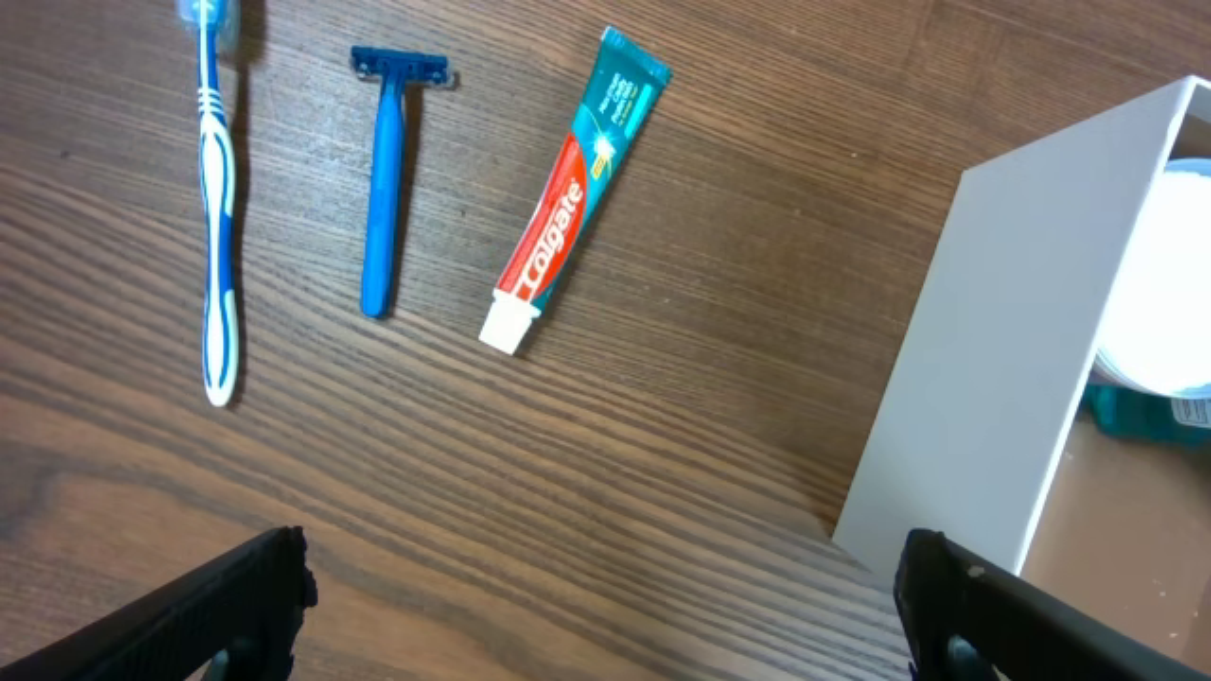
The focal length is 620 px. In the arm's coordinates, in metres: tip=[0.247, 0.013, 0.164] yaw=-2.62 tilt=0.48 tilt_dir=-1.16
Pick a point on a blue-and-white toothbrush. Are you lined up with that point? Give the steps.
Blue-and-white toothbrush: pixel (216, 159)
Where the gripper would land: (580, 424)
Gap right in the image ≈ -0.150 m
Gap up in the image ≈ 0.110 m
Image right, in the arm's axes = (cos(yaw), sin(yaw)) = (cos(-2.62), sin(-2.62)) = (-0.867, -0.498)
Image up, in the arm's axes = (-sin(yaw), cos(yaw)) = (0.498, -0.867)
Move = gap right × image right + gap up × image up = -0.150 × (-0.867, -0.498) + 0.110 × (0.498, -0.867) = (0.185, -0.021) m
Goal = tip + move = (0.247, 0.013) + (0.185, -0.021) = (0.432, -0.008) m
Distance to move = √(0.185² + (-0.021)²) = 0.186 m
Lined up (within 0.02 m)? 0.186 ≥ 0.02, so no
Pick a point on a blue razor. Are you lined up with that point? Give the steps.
Blue razor: pixel (405, 69)
Where the gripper would land: (580, 424)
Gap right in the image ≈ -0.075 m
Gap up in the image ≈ 0.149 m
Image right, in the arm's axes = (cos(yaw), sin(yaw)) = (cos(-2.62), sin(-2.62)) = (-0.867, -0.498)
Image up, in the arm's axes = (-sin(yaw), cos(yaw)) = (0.498, -0.867)
Move = gap right × image right + gap up × image up = -0.075 × (-0.867, -0.498) + 0.149 × (0.498, -0.867) = (0.139, -0.092) m
Goal = tip + move = (0.247, 0.013) + (0.139, -0.092) = (0.386, -0.079) m
Distance to move = √(0.139² + (-0.092)²) = 0.167 m
Lined up (within 0.02 m)? 0.167 ≥ 0.02, so no
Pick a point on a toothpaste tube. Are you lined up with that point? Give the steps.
Toothpaste tube: pixel (629, 82)
Where the gripper would land: (580, 424)
Gap right in the image ≈ 0.019 m
Gap up in the image ≈ 0.147 m
Image right, in the arm's axes = (cos(yaw), sin(yaw)) = (cos(-2.62), sin(-2.62)) = (-0.867, -0.498)
Image up, in the arm's axes = (-sin(yaw), cos(yaw)) = (0.498, -0.867)
Move = gap right × image right + gap up × image up = 0.019 × (-0.867, -0.498) + 0.147 × (0.498, -0.867) = (0.057, -0.137) m
Goal = tip + move = (0.247, 0.013) + (0.057, -0.137) = (0.304, -0.124) m
Distance to move = √(0.057² + (-0.137)²) = 0.148 m
Lined up (within 0.02 m)? 0.148 ≥ 0.02, so no
